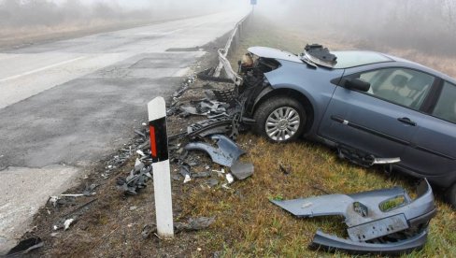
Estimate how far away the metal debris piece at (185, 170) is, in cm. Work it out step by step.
Endpoints: (184, 163), (184, 177)
Real span ≈ 16.6 cm
Span in pixels = 177 − 163 = 14 px
Focal length ≈ 350 px
Depth = focal length × real span / span in pixels = 350 × 16.6 / 14 = 415.0 cm
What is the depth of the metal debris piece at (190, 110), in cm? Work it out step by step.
Endpoints: (179, 108), (199, 113)
Real span ≈ 36.9 cm
Span in pixels = √((199 − 179)² + (113 − 108)²) = 21 px
Depth = focal length × real span / span in pixels = 350 × 36.9 / 21 = 615.0 cm
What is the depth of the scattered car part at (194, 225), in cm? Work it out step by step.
Endpoints: (173, 226), (213, 222)
Real span ≈ 38.8 cm
Span in pixels = √((213 − 173)² + (226 − 222)²) = 40 px
Depth = focal length × real span / span in pixels = 350 × 38.8 / 40 = 339.5 cm
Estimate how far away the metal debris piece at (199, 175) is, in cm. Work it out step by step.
Endpoints: (191, 175), (210, 174)
Real span ≈ 23.2 cm
Span in pixels = √((210 − 191)² + (175 − 174)²) = 19 px
Depth = focal length × real span / span in pixels = 350 × 23.2 / 19 = 427.4 cm
